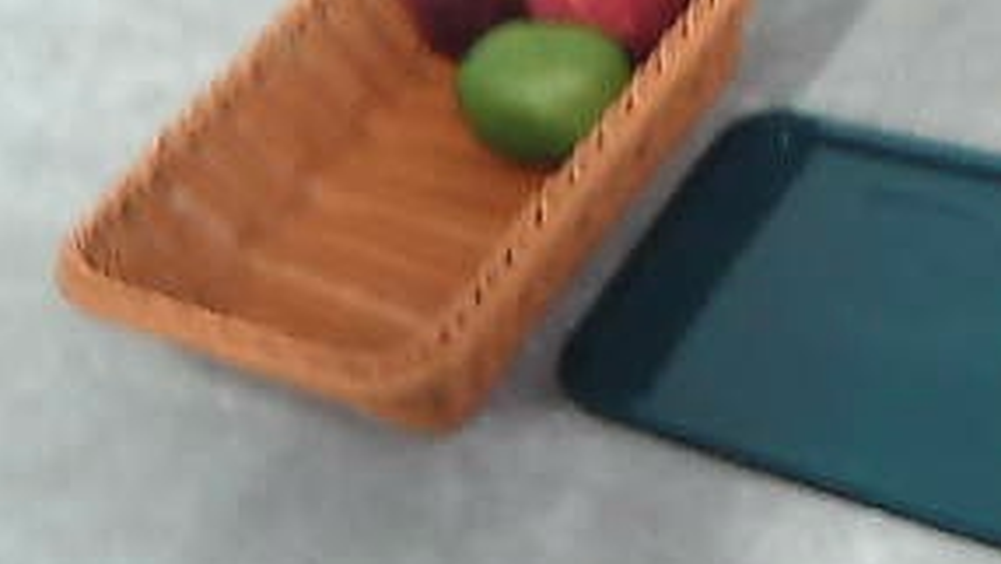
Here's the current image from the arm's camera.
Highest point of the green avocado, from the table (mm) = 62
